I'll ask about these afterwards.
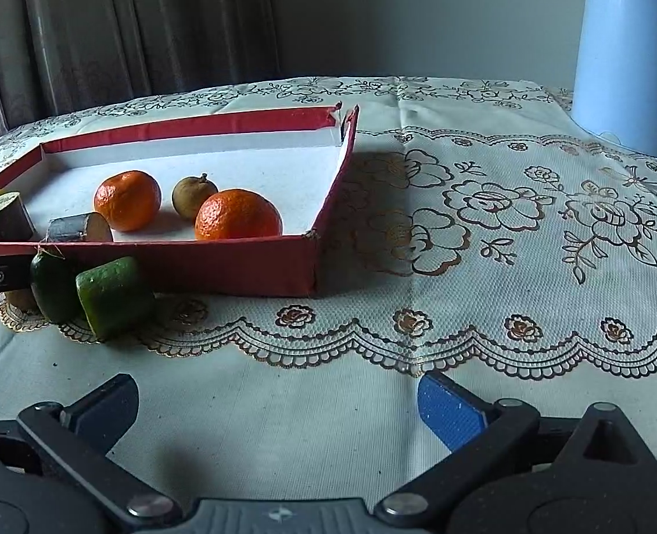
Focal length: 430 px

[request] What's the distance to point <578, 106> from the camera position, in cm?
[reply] 40.2cm
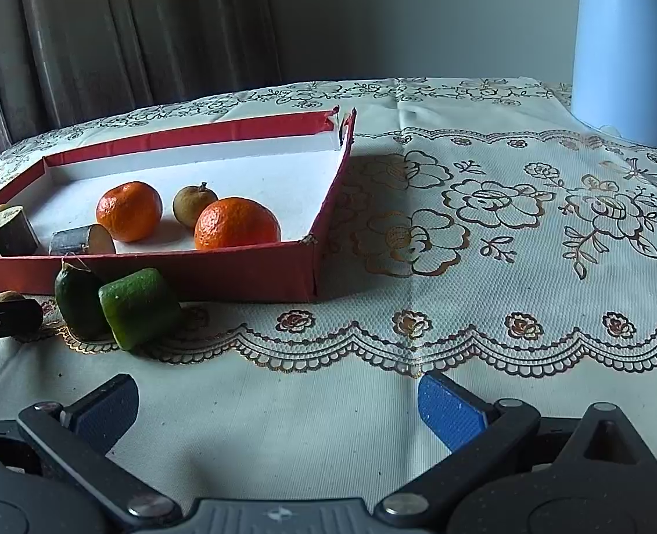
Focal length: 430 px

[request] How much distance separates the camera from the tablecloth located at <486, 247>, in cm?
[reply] 22.6cm
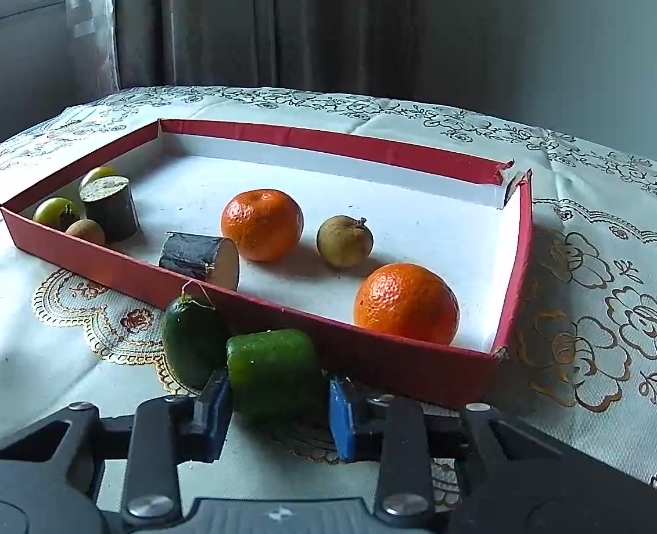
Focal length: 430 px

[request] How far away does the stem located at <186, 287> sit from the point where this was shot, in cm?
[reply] 17.2cm
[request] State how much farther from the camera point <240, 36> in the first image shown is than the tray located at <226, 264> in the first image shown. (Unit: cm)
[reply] 93.5cm
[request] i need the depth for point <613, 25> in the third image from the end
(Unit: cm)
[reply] 31.5cm
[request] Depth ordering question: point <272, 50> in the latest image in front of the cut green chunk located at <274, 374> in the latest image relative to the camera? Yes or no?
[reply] no
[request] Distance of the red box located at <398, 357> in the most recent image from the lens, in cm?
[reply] 15.4cm
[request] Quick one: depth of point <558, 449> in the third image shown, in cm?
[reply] 6.9cm
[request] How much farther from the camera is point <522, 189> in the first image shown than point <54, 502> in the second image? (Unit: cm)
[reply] 23.6cm
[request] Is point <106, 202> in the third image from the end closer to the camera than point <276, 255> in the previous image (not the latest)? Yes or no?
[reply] no
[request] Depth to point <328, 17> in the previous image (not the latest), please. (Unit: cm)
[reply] 107.3cm
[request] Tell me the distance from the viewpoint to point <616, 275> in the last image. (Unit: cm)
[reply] 24.1cm
